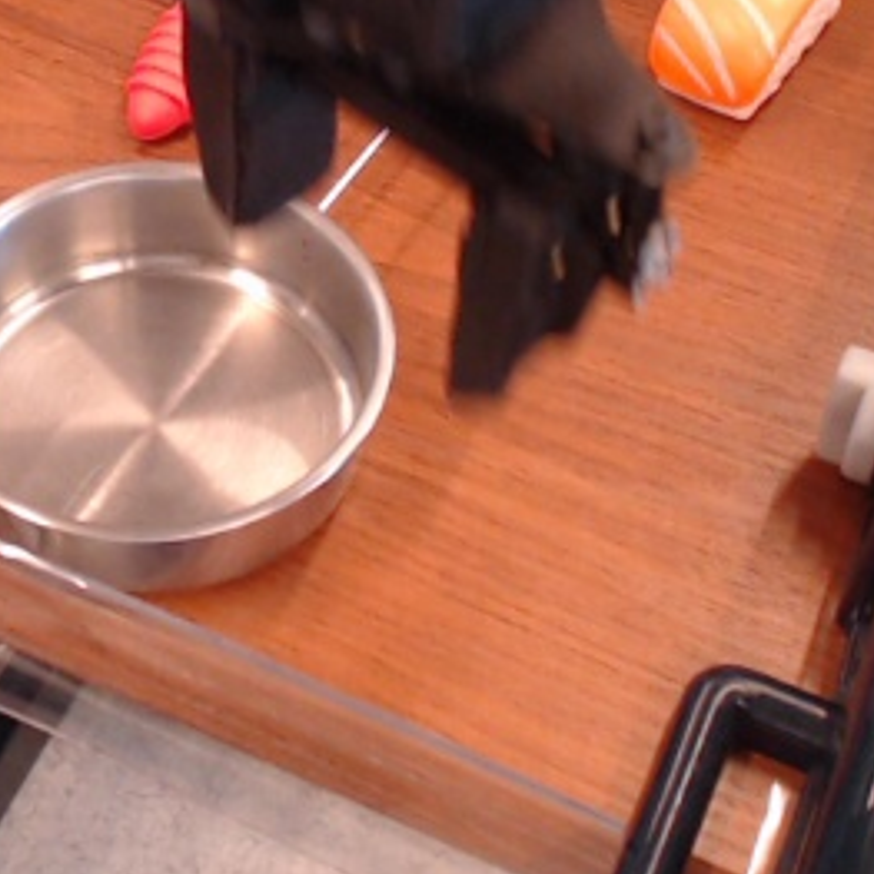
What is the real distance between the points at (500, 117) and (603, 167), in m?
0.023
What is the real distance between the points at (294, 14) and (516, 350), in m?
0.067
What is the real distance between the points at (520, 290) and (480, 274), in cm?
0.8
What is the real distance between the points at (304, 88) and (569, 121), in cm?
7.2
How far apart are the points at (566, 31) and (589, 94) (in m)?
0.014
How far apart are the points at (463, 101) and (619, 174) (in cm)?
3.0
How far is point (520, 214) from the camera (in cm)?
30.5
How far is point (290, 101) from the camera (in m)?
0.357
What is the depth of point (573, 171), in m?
0.304
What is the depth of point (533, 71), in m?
0.304
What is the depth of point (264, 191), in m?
0.366
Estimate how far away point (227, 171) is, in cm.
36.0
